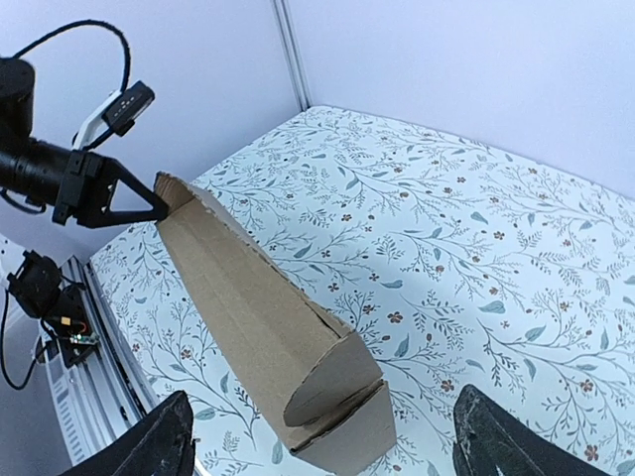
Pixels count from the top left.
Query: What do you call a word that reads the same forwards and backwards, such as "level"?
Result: A palindrome
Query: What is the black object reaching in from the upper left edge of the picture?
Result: It is a robotic arm with a gripper at its end.
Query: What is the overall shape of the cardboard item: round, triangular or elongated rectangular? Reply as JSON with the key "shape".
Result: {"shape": "elongated rectangular"}
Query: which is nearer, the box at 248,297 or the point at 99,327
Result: The box
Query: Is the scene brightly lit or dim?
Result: Brightly lit
